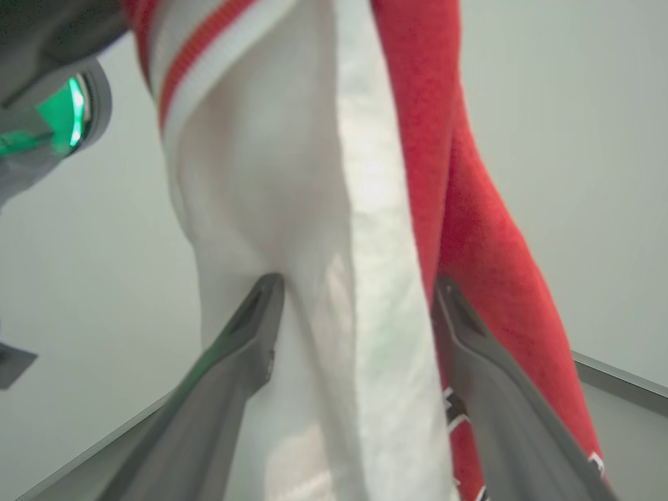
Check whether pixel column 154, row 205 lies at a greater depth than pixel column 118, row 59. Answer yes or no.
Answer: Yes.
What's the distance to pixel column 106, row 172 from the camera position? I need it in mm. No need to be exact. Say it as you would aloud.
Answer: Four hundred eighty-three millimetres.
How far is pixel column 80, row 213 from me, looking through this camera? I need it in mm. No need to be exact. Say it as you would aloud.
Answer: Four hundred seventy-three millimetres.
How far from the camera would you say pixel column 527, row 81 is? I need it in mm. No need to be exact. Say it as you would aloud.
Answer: Five hundred thirteen millimetres.
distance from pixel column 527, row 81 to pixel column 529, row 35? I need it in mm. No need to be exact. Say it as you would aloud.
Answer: Fifty-nine millimetres.
